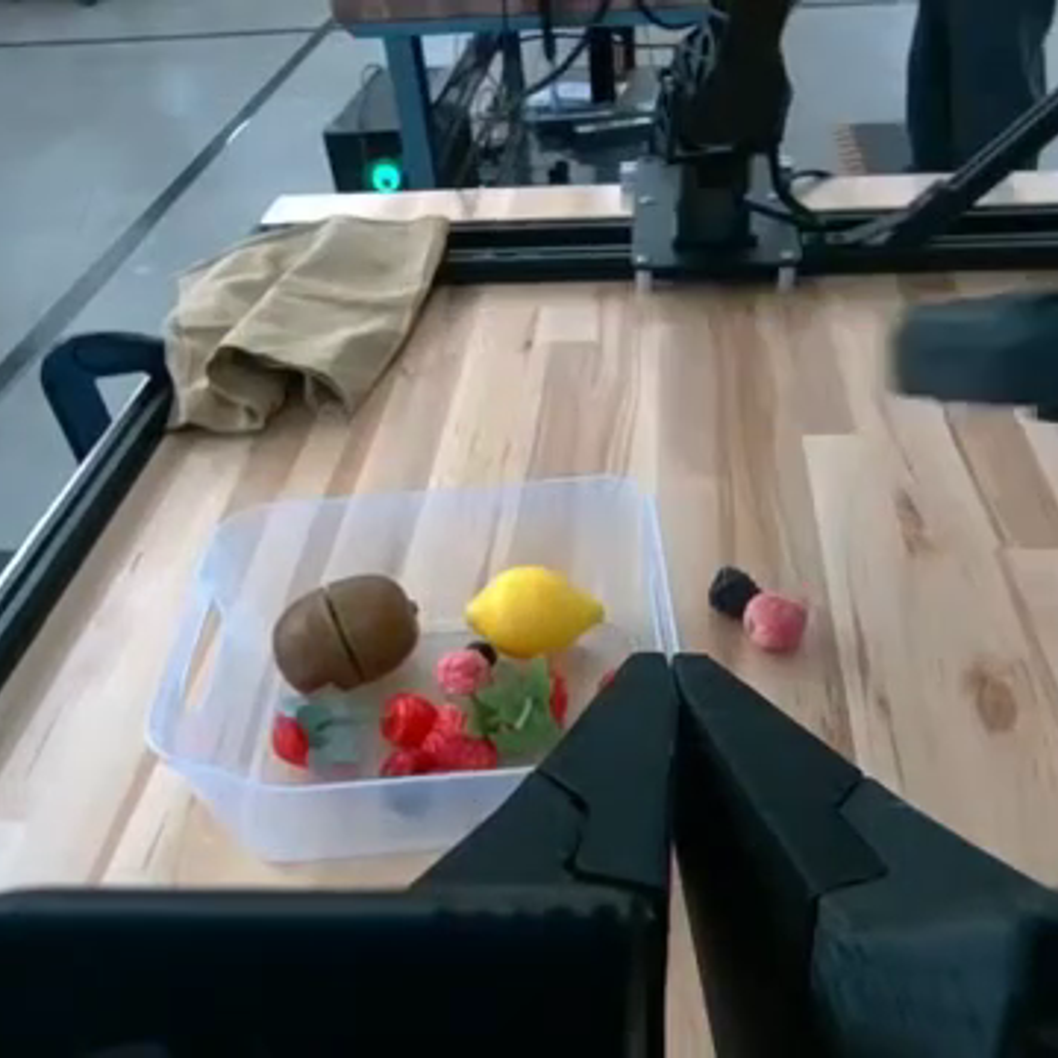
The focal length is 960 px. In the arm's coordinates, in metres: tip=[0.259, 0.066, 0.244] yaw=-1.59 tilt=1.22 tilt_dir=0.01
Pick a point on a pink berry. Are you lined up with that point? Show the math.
Pink berry: pixel (768, 621)
Going straight down, the gripper lands: below the image
Offset right in the image ~ 0.052 m
Offset up in the image ~ 0.252 m
Image right, in the arm's axes = (cos(yaw), sin(yaw)) = (cos(-1.59), sin(-1.59)) = (-0.019, -1.000)
Image up, in the arm's axes = (-sin(yaw), cos(yaw)) = (1.000, -0.019)
Move = offset right * image right + offset up * image up = 0.052 * (-0.019, -1.000) + 0.252 * (1.000, -0.019) = (0.251, -0.057) m
Goal = tip + move = (0.259, 0.066) + (0.251, -0.057) = (0.510, 0.009) m
Distance to move = sqrt(0.251**2 + (-0.057)**2) = 0.257 m
Lined up (within 0.02 m)? 0.257 >= 0.02, so no
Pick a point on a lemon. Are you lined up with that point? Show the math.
Lemon: pixel (536, 615)
Going straight down, the gripper lands: below the image
Offset right in the image ~ -0.054 m
Offset up in the image ~ 0.232 m
Image right, in the arm's axes = (cos(yaw), sin(yaw)) = (cos(-1.59), sin(-1.59)) = (-0.019, -1.000)
Image up, in the arm's axes = (-sin(yaw), cos(yaw)) = (1.000, -0.019)
Move = offset right * image right + offset up * image up = -0.054 * (-0.019, -1.000) + 0.232 * (1.000, -0.019) = (0.233, 0.050) m
Goal = tip + move = (0.259, 0.066) + (0.233, 0.050) = (0.492, 0.116) m
Distance to move = sqrt(0.233**2 + 0.050**2) = 0.238 m
Lined up (within 0.02 m)? 0.238 >= 0.02, so no
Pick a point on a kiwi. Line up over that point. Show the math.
Kiwi: pixel (348, 624)
Going straight down, the gripper lands: below the image
Offset right in the image ~ -0.139 m
Offset up in the image ~ 0.228 m
Image right, in the arm's axes = (cos(yaw), sin(yaw)) = (cos(-1.59), sin(-1.59)) = (-0.019, -1.000)
Image up, in the arm's axes = (-sin(yaw), cos(yaw)) = (1.000, -0.019)
Move = offset right * image right + offset up * image up = -0.139 * (-0.019, -1.000) + 0.228 * (1.000, -0.019) = (0.231, 0.135) m
Goal = tip + move = (0.259, 0.066) + (0.231, 0.135) = (0.490, 0.201) m
Distance to move = sqrt(0.231**2 + 0.135**2) = 0.268 m
Lined up before the move (within 0.02 m)? 0.268 >= 0.02, so no
